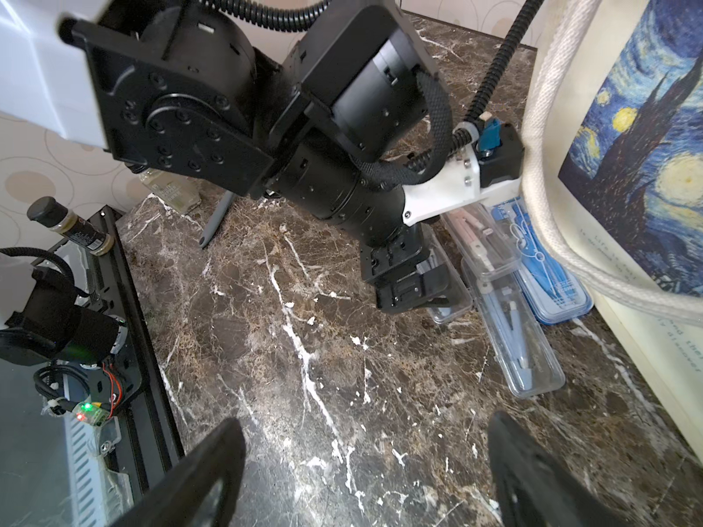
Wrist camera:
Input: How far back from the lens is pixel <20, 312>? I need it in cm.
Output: 31.4
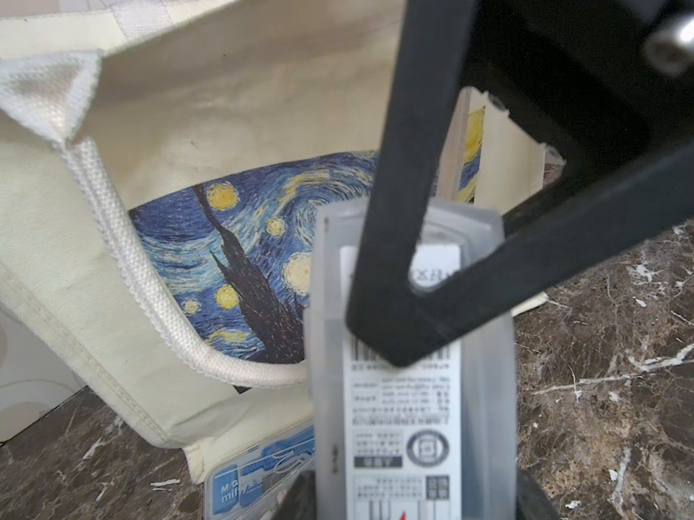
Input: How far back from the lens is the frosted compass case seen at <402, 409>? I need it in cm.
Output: 7.0
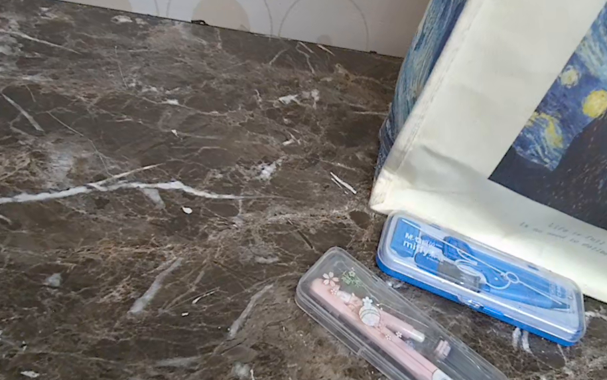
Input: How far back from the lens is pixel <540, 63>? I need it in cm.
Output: 23.9
